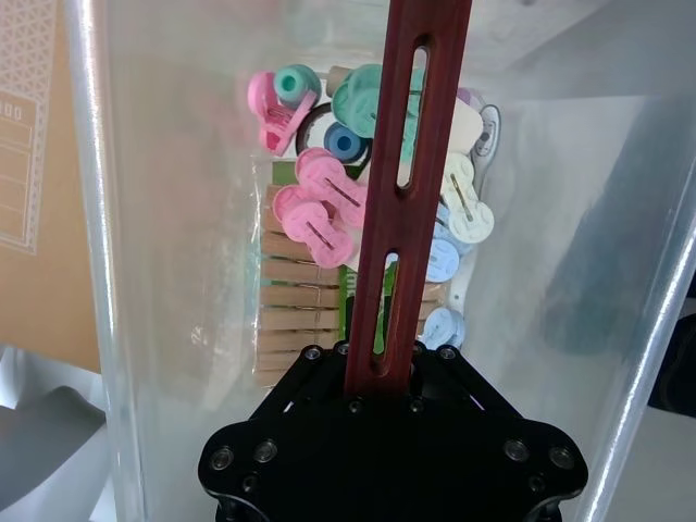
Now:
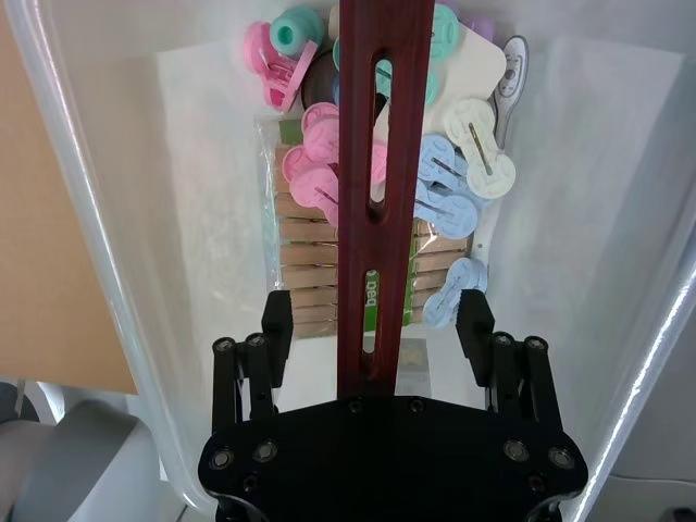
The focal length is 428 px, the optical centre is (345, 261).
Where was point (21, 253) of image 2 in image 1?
[85, 234]
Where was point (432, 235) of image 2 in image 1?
hidden
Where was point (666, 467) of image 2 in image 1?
out of view
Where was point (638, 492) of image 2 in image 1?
out of view
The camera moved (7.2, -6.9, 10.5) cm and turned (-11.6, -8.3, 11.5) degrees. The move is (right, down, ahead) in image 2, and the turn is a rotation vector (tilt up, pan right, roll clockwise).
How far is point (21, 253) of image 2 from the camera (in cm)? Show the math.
In image 1: (85, 234)
Lens distortion: small
Without the rotation = (85, 234) rotated by (11.6, 8.3, -11.5) degrees = (150, 195)
Shift in x = 150 - 21 = 129 px
Pixels from centre = 150 - 345 = -195 px
Depth = (focal length * move right - pixels from centre * move ahead) / shift = (428 * 7.2 - (-195) * 10.5) / 129 = (3081.6 - (-2047.5)) / 129 = 5129.1 / 129 = 39.8 cm
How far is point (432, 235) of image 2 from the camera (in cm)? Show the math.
In image 1: hidden, so can't triangulate
Depth ≈ 27.7 cm
